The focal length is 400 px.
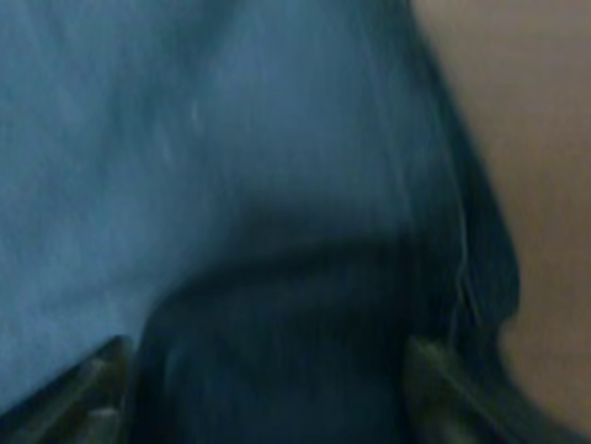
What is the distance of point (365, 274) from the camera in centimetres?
11.2

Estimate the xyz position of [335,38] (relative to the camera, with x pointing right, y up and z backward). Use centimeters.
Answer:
(1.2, 5.7, -12.4)

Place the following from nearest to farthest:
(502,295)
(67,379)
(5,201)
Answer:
(67,379) → (502,295) → (5,201)

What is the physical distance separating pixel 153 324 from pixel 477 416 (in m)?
0.086

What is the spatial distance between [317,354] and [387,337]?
0.76 inches

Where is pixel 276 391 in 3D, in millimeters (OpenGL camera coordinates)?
(-5, -46, -109)

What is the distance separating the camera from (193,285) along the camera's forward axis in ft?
0.382

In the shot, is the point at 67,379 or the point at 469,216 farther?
the point at 469,216

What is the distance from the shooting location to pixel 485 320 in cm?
10.6

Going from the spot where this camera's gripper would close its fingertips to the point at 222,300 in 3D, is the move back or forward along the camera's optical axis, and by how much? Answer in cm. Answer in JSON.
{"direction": "forward", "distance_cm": 2.0}

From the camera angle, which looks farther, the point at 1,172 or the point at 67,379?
the point at 1,172

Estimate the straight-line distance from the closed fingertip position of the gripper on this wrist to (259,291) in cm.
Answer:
2.5

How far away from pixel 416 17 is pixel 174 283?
107mm

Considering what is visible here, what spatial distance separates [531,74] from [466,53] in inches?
0.73

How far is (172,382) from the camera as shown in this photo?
0.112m

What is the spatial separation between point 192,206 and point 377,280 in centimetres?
5.9

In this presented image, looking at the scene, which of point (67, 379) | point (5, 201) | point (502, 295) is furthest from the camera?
point (5, 201)

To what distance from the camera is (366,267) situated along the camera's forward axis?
113 mm

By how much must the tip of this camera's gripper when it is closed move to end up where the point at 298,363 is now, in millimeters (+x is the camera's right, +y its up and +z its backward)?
(8, -4, -15)

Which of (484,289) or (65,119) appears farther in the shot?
(65,119)

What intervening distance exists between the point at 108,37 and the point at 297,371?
0.125 metres

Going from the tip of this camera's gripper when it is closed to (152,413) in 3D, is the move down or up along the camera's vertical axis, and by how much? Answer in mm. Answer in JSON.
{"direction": "down", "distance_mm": 20}

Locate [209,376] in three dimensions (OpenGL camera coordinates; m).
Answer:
(-0.024, -0.044, -0.111)

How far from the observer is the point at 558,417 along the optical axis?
10.1 centimetres

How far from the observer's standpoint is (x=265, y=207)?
0.389 feet

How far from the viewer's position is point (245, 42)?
0.126m

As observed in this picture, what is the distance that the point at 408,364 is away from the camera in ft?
0.313
